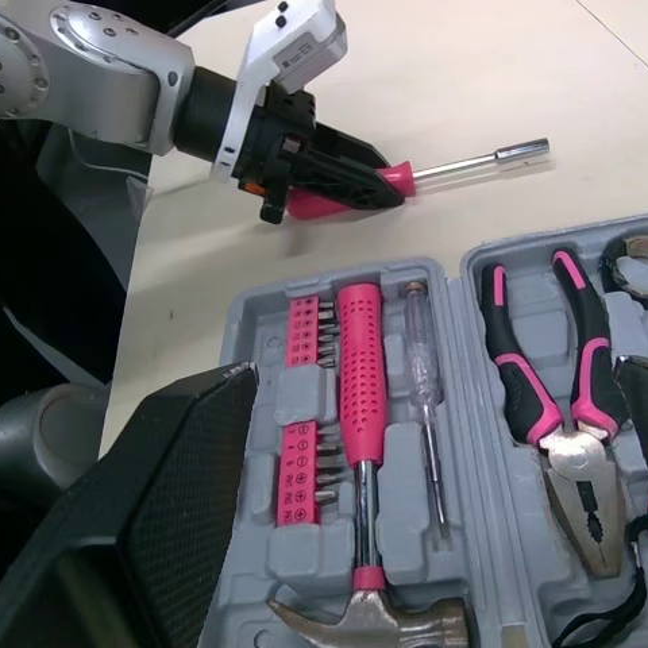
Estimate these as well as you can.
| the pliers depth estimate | 20.0 centimetres |
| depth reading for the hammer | 18.6 centimetres |
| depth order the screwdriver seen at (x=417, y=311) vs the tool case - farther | the screwdriver |
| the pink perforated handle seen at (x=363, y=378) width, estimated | 2.1 centimetres |
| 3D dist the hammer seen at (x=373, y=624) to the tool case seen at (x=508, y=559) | 5.3 centimetres |
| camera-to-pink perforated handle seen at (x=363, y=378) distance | 24.7 centimetres |
